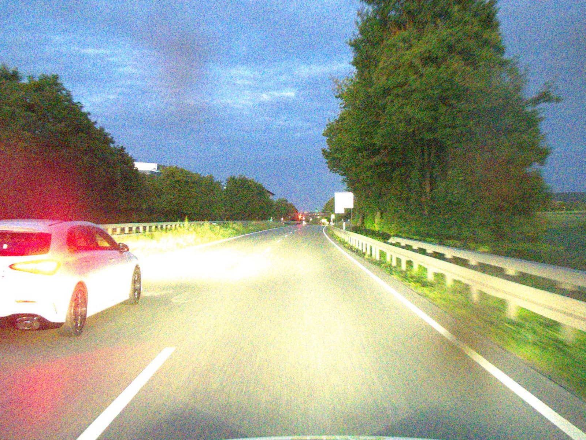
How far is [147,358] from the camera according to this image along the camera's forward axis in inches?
251

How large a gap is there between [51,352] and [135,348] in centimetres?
90

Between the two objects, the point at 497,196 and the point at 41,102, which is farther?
the point at 41,102

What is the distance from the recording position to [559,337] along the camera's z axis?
24.4ft

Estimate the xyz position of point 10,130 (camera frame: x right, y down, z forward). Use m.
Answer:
(-16.45, -4.96, 34.77)

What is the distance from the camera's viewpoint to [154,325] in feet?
27.1

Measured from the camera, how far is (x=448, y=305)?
10.6 metres

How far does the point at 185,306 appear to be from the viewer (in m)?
10.1

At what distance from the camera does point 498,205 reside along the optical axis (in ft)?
58.6

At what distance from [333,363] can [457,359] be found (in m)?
1.38

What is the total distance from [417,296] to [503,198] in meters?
6.18

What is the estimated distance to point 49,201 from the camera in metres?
52.5

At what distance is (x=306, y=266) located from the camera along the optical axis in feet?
61.3

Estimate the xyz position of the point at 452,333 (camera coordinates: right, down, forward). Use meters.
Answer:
(2.15, 1.45, 7.91)

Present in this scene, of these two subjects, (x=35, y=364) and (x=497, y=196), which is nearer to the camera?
(x=35, y=364)

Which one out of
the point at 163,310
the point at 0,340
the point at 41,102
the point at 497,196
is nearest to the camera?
the point at 0,340

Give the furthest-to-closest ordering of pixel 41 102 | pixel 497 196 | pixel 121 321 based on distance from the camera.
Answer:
pixel 41 102
pixel 497 196
pixel 121 321

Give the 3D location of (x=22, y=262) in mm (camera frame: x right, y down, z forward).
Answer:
(-2821, 419, 6238)

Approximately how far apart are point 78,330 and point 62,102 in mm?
43264

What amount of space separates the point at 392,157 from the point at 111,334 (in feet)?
74.8

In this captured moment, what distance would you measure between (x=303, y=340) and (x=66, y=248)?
3148 millimetres

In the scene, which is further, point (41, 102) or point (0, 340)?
point (41, 102)

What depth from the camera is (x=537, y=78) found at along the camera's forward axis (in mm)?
16562
